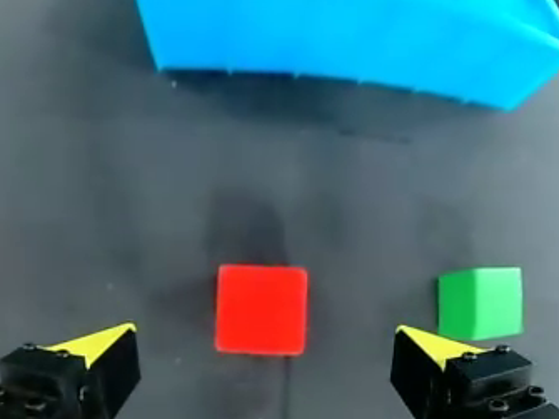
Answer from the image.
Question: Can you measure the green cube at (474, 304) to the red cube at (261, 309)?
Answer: About 3.4 in apart.

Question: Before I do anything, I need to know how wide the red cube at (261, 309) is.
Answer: Best guess: 1.2 in.

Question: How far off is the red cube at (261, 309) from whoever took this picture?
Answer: It's roughly 4.4 in from the lens.

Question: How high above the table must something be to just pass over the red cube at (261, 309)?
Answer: Its top is 1.1 in up.

